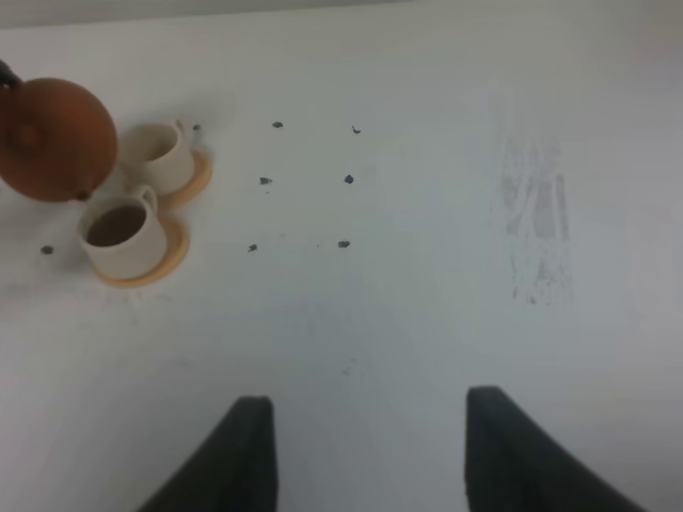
Question: The point at <164, 46> is how far from the camera?
Answer: Maybe 706 mm.

Question: What's the range from the camera to the point at <29, 234>?
Answer: Approximately 538 mm.

Question: Judge whether the point at <429, 149> lies more than 1000 mm away from the camera.
Answer: No.

Question: Please tell me whether the point at <45, 483> or the point at <652, 102> is farther from the camera.
Answer: The point at <652, 102> is more distant.

Question: Work out how far the point at <570, 93> is from the camera's viewpoint.
Answer: 554 mm, roughly.

Question: Using depth, how far is the point at <45, 483> from the point at <164, 46>?
Answer: Approximately 485 mm.

Question: How far does the point at <332, 185> lie from the point of view of this shot?
Answer: About 524 mm from the camera.

